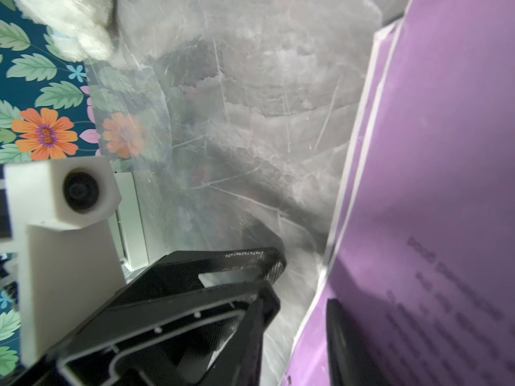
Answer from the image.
how do i move the hand so it points straight at the purple sheet seen at (472, 168), left/right and up/down
[millimetres] right: 57, then up: 63
